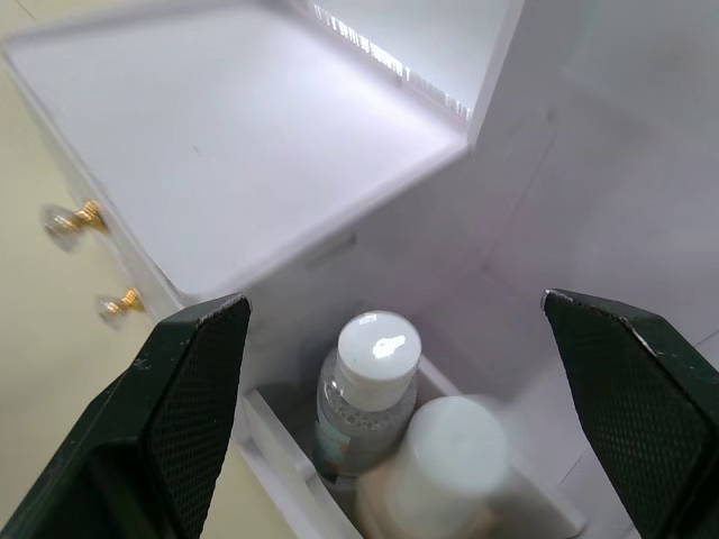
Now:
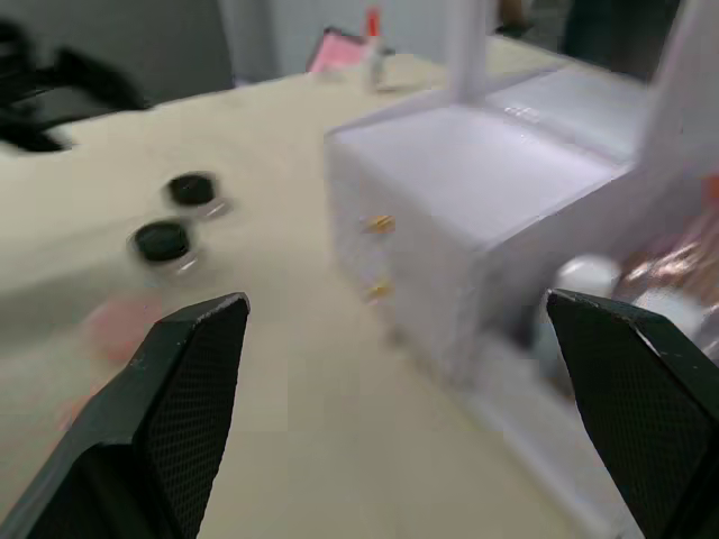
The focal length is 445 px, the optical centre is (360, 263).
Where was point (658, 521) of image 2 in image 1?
on the gripper
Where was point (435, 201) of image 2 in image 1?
[150, 190]
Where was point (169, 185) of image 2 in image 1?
out of view
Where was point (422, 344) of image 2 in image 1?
hidden
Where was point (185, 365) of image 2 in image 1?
on the gripper
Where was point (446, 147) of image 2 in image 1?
[211, 78]
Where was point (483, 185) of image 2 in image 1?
[248, 156]
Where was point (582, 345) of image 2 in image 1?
on the gripper
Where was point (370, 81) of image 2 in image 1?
out of view
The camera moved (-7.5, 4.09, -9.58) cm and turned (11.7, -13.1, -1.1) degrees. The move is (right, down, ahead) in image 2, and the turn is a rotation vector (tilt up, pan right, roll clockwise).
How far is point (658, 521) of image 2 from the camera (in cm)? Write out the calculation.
Match in image 1: it moves with the camera, so can't triangulate
Depth by eye ≈ 6.6 cm
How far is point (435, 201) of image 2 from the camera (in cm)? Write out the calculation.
Match in image 1: (150, 190)
Lens distortion: small
With the camera's turn undone = (150, 190) rotated by (-11.7, 13.1, 1.1) degrees = (267, 281)
Shift in x = 267 − 435 = -168 px
Pixels from centre = 267 − 360 = -93 px
Depth = (focal length × move right − pixels from centre × move ahead) ÷ shift = (445 × (-7.5) − (-93) × (-9.58)) ÷ (-168) = (-3337.5 − 890.94) ÷ (-168) = -4228.44 ÷ (-168) = 25.2 cm
